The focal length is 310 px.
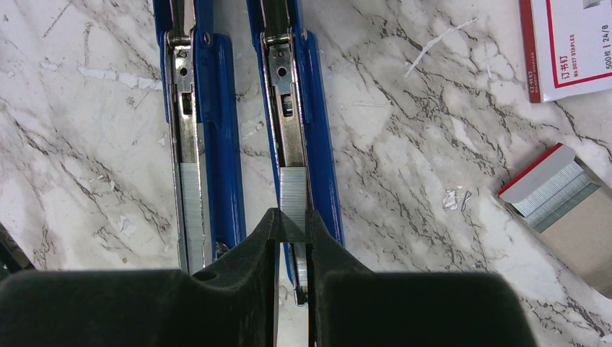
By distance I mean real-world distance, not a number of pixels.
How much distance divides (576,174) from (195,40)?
199 millimetres

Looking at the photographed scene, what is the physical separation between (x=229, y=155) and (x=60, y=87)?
0.122m

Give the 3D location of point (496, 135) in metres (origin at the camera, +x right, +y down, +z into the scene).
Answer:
(0.099, -0.021, 0.164)

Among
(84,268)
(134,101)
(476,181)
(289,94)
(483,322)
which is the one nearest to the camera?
(483,322)

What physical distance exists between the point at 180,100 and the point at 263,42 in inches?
1.97

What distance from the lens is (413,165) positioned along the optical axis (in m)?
0.173

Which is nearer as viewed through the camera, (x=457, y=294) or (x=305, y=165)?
(x=457, y=294)

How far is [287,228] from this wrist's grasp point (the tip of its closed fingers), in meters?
0.009

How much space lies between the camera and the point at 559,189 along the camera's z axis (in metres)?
0.156

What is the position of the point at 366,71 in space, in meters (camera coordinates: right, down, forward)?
(0.032, -0.056, 0.167)

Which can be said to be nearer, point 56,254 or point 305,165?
point 305,165

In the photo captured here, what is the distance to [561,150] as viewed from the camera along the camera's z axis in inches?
5.92

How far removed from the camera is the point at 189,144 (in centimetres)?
16.2

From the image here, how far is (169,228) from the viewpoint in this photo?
20.6cm

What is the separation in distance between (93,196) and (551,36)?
27.7 centimetres

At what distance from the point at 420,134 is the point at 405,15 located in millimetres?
61

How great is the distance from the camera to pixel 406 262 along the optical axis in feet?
0.610

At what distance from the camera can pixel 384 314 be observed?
3.1 centimetres

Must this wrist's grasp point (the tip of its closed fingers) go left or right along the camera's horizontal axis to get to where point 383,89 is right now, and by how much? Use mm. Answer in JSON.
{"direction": "right", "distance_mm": 46}

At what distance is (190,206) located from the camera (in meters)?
0.169

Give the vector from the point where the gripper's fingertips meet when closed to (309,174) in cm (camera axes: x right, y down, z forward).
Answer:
(0.6, -1.9, 1.8)

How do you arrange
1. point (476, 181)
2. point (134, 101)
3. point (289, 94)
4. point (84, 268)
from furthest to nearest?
point (84, 268) → point (134, 101) → point (476, 181) → point (289, 94)

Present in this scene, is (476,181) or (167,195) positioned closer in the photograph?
(476,181)

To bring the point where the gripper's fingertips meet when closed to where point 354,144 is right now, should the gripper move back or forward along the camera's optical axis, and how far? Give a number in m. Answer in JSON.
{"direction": "forward", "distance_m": 0.027}

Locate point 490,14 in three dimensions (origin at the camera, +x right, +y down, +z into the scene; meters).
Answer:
(0.090, -0.079, 0.152)

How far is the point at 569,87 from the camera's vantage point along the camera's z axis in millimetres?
144
